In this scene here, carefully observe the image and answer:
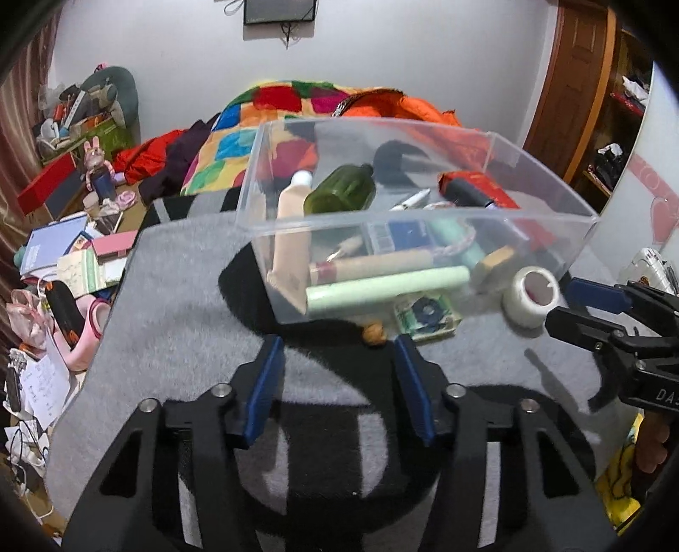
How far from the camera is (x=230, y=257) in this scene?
0.584 feet

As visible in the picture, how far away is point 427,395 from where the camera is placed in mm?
75

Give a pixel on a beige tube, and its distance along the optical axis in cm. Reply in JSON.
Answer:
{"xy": [291, 238], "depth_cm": 10.0}

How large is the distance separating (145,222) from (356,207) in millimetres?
203

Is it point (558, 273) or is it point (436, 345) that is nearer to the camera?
point (436, 345)

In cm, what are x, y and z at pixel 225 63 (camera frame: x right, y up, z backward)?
(-69.4, 127.3, -107.5)

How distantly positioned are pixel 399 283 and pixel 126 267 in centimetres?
22.5

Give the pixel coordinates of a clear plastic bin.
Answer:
(548,187)

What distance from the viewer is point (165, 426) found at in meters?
0.058

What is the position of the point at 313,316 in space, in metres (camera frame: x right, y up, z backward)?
(-0.015, -0.024, -0.144)

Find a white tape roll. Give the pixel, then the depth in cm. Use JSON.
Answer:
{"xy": [531, 295], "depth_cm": 14.3}

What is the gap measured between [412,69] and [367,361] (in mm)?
1914

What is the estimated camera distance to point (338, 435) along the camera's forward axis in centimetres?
10.3

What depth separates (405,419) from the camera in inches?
4.29

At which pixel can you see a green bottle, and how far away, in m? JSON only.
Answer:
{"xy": [342, 195], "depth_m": 0.170}

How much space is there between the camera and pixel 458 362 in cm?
13.2

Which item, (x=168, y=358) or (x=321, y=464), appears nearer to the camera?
(x=321, y=464)

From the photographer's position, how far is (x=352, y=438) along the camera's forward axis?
0.335ft

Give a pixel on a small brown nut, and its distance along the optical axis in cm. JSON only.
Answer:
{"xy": [374, 334], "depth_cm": 13.3}

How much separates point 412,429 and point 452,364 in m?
0.045

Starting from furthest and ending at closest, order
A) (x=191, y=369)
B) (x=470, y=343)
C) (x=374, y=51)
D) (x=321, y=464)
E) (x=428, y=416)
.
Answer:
(x=374, y=51) → (x=470, y=343) → (x=191, y=369) → (x=321, y=464) → (x=428, y=416)

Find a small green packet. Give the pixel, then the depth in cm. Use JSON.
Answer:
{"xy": [427, 314], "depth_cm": 14.0}

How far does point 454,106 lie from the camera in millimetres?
1555
